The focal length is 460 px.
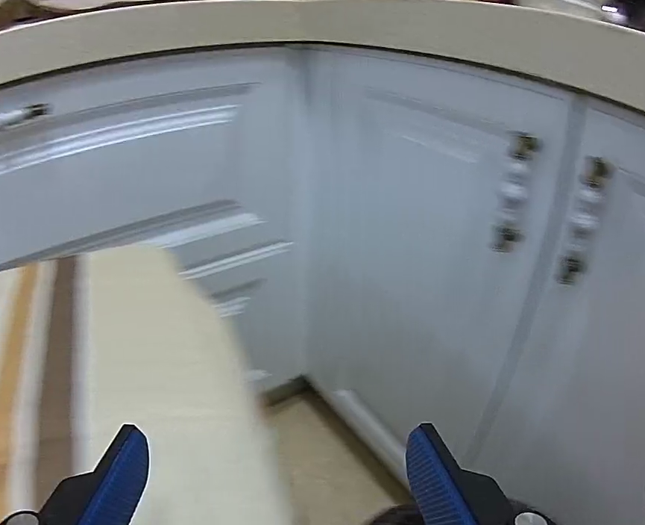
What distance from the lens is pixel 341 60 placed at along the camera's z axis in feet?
1.877

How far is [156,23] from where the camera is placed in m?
0.461

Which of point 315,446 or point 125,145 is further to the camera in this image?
point 315,446

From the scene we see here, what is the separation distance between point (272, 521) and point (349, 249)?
0.525 m

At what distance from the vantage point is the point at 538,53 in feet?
1.075

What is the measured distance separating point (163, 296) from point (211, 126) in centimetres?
34.1

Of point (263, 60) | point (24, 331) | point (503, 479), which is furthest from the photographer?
point (263, 60)

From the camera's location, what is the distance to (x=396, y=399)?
68.0cm

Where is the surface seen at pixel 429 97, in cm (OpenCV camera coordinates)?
(11.8, -18.2, 47.5)

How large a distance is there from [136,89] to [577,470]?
0.672 metres

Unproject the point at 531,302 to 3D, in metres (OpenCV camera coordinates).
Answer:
(0.214, 0.035, 0.436)

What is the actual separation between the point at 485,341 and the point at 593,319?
14.8 centimetres

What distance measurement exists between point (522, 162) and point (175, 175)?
1.394 feet

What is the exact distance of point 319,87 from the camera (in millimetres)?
625

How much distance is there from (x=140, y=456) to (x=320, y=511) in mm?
763

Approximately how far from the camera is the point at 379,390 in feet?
2.339

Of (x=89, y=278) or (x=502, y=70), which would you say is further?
(x=502, y=70)

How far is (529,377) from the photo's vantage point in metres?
0.456

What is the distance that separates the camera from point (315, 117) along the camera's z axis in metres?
0.654

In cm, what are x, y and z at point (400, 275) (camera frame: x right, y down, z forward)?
(10.2, 1.5, 60.0)

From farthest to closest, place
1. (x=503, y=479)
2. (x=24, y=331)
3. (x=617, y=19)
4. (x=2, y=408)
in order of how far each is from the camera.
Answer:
(x=617, y=19) → (x=503, y=479) → (x=24, y=331) → (x=2, y=408)

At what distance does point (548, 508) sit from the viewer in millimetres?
455
